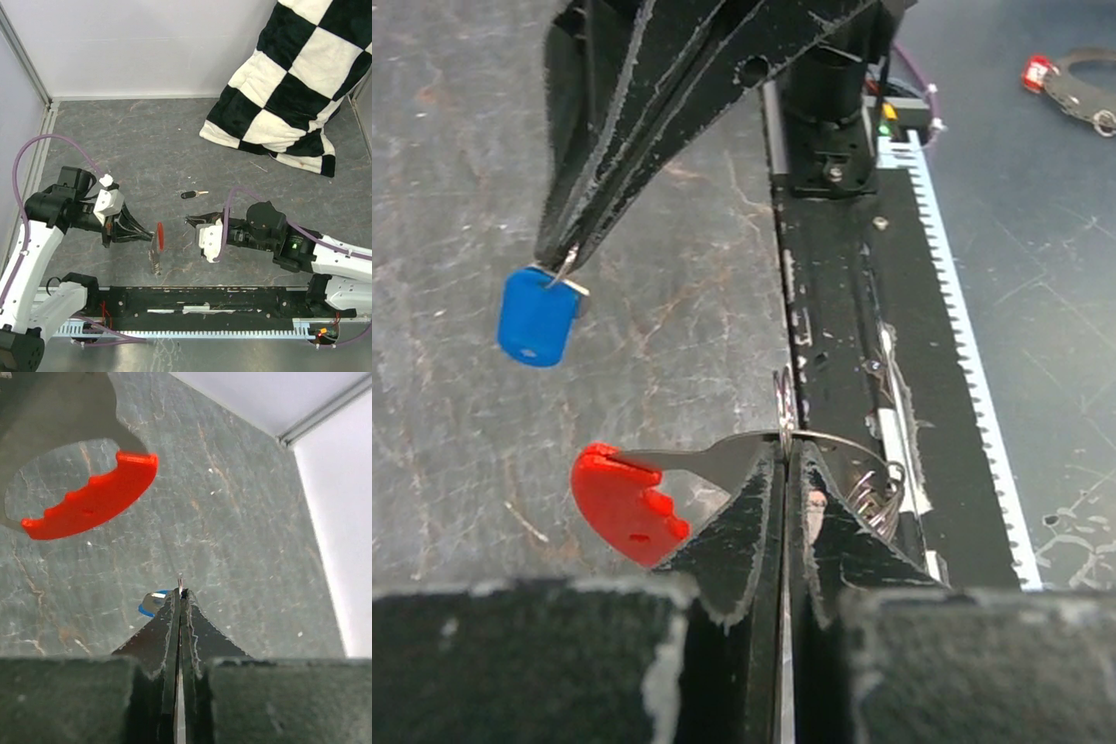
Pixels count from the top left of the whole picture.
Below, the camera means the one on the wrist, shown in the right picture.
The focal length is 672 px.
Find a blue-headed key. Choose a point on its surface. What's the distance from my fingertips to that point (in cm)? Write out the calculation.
Where the fingertips would meet: at (788, 457), depth ≈ 14.9 cm
Blue-headed key: at (541, 313), depth ≈ 19.5 cm
Ahead = object depth − fingertip depth = 19.5 − 14.9 = 4.6 cm
Right of the fingertips ≈ -7.3 cm
Down from the fingertips ≈ -3.6 cm
Distance = √(ahead² + right² + down²) = √(4.6² + (-7.3)² + (-3.6)²) = 9.3 cm
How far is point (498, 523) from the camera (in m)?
0.366
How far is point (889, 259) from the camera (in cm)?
49.8
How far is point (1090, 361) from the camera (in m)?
0.476
